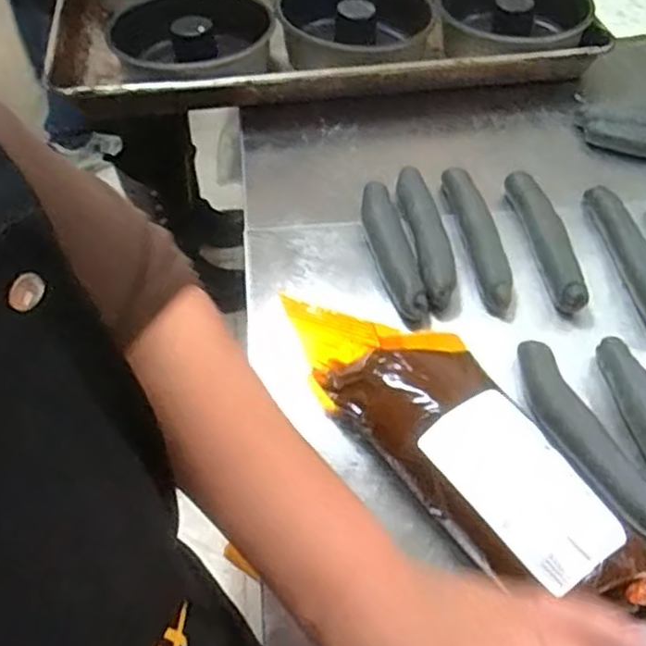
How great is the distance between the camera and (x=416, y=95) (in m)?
0.749

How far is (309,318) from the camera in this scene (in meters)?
0.507

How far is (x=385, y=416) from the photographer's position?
457 mm

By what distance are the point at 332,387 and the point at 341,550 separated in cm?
17.5

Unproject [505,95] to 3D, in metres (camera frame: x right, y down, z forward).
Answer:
(0.200, -0.248, 0.758)

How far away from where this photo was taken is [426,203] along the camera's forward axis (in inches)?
23.95

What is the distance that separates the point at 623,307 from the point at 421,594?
344 millimetres

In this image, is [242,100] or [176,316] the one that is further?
[242,100]

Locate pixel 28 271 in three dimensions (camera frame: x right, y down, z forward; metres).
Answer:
(-0.088, -0.015, 0.216)

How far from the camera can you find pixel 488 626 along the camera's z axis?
0.294m

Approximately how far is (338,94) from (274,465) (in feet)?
1.647

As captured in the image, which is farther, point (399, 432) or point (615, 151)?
point (615, 151)

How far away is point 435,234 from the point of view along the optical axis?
1.926ft

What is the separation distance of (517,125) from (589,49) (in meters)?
0.120

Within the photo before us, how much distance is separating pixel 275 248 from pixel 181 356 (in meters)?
0.274

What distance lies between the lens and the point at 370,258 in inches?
23.36

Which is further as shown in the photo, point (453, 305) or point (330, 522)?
point (453, 305)

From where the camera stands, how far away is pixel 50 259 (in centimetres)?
21.9

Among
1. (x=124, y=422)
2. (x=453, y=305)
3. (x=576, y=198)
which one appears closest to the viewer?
(x=124, y=422)

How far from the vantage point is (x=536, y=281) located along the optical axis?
0.579 metres

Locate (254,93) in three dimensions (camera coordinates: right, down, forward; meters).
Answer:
(-0.069, -0.231, 0.715)

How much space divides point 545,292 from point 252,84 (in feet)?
1.176

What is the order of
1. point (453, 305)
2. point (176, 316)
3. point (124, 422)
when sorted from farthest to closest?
point (453, 305), point (176, 316), point (124, 422)
